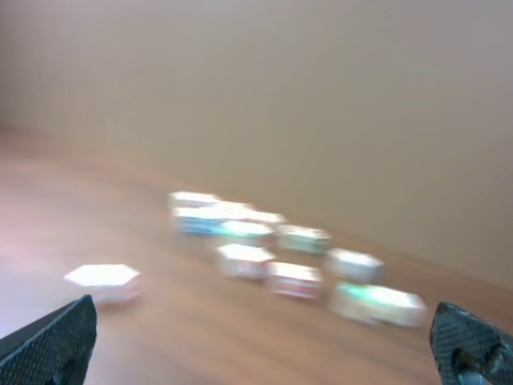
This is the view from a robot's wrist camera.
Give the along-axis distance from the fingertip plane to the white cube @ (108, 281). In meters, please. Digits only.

0.216

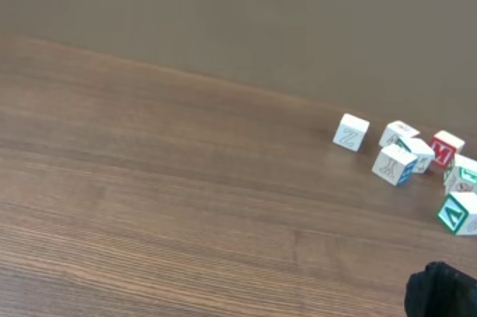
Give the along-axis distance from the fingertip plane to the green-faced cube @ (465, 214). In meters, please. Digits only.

0.269

